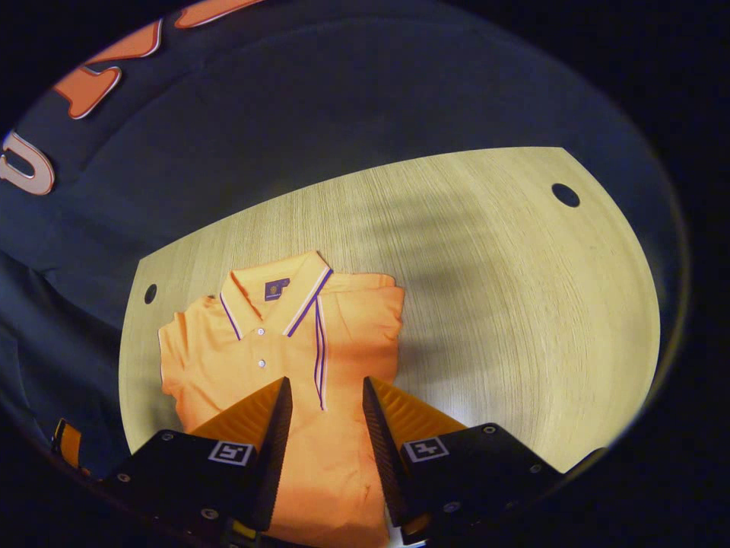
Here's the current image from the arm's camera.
Operator: Compute the depth of the shirt at (287, 342) in camera coordinates. I need it in centimeters.
Robot: About 26.9 cm.
Operator: Compute the depth of the spot at pixel (179, 287) in camera coordinates. I need it in centimeters.
Robot: About 36.9 cm.
Operator: Compute the depth of the spot at pixel (303, 209) in camera coordinates. I need it in centimeters.
Robot: About 37.2 cm.
Operator: Compute the depth of the spot at pixel (352, 355) in camera coordinates. I need it in centimeters.
Robot: About 24.5 cm.
Operator: Compute the depth of the spot at pixel (376, 232) in camera coordinates. I need it in centimeters.
Robot: About 32.0 cm.
Operator: Compute the depth of the spot at pixel (219, 336) in camera coordinates. I need it in centimeters.
Robot: About 29.3 cm.
Operator: depth of the spot at pixel (246, 201)
I need it in centimeters.
Robot: About 39.1 cm.
